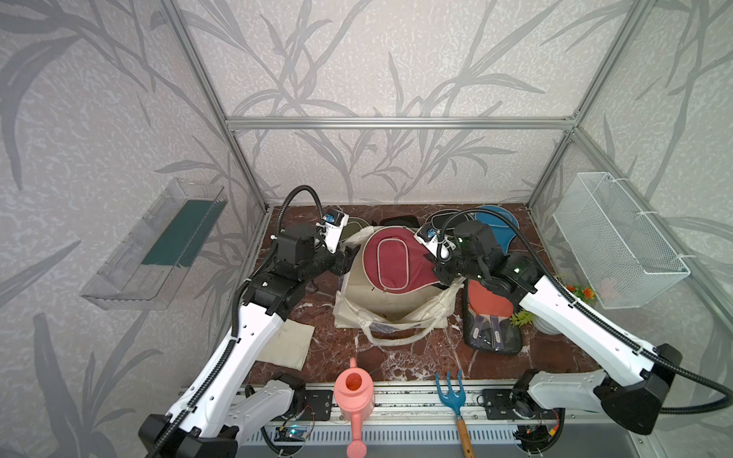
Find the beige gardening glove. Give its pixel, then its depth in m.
(294, 338), 0.866 m
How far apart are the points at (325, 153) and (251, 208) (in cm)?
41.8
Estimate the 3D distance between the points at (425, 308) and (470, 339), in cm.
25.2
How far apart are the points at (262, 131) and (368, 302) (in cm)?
71.2
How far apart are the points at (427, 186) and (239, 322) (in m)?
0.933
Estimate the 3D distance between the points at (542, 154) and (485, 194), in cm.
26.9
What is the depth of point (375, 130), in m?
1.008
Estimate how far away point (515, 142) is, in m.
1.055
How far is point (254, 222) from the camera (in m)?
1.213
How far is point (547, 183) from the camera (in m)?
1.144
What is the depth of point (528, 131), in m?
1.014
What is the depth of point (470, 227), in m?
0.545
